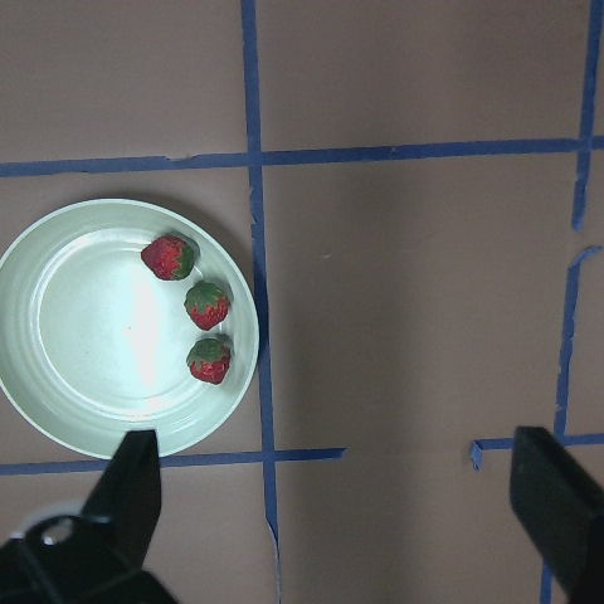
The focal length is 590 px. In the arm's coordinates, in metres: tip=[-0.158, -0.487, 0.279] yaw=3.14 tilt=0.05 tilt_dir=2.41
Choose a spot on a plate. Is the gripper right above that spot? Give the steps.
Plate: pixel (82, 339)
Spot straight below the gripper: (301, 259)
Gap right in the image ~ -0.167 m
Gap up in the image ~ -0.056 m
Image right, in the arm's axes = (cos(yaw), sin(yaw)) = (cos(3.14), sin(3.14)) = (-1.000, 0.002)
Image up, in the arm's axes = (-sin(yaw), cos(yaw)) = (-0.002, -1.000)
Move = gap right * image right + gap up * image up = -0.167 * (-1.000, 0.002) + (-0.056) * (-0.002, -1.000) = (0.167, 0.056) m
New position = tip + move = (-0.158, -0.487) + (0.167, 0.056) = (0.009, -0.431) m
Distance to move = sqrt(0.167**2 + 0.056**2) = 0.176 m
Lined up (within 0.02 m)? 0.176 >= 0.02, so no
